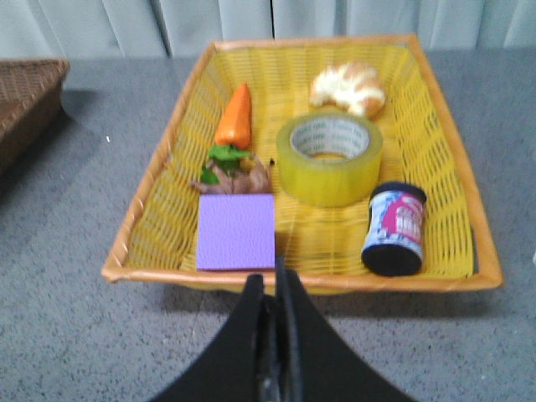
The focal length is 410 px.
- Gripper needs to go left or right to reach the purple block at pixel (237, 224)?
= left
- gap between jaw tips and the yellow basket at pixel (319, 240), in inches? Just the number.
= 11.0
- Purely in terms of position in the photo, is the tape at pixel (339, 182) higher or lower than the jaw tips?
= higher
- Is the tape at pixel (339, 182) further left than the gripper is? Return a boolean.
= false
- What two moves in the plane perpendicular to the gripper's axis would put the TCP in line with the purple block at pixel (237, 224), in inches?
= left: 1.0, down: 2.6
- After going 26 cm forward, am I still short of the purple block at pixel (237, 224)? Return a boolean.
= false
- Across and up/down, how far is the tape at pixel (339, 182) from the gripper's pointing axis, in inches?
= right: 2.6, down: 2.4
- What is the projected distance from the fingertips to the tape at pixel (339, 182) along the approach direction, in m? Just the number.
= 0.277
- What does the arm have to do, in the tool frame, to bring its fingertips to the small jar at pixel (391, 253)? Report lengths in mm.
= right: 95, down: 90, forward: 191
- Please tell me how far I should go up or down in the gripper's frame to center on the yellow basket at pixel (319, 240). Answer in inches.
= down: 4.3
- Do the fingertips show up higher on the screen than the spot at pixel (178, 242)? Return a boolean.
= false
